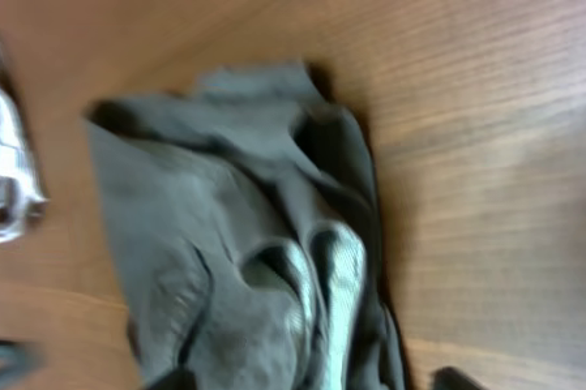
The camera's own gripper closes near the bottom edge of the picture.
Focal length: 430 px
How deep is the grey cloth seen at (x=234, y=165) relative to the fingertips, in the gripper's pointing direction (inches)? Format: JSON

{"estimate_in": 6.1}

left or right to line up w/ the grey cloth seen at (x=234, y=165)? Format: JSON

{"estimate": "left"}

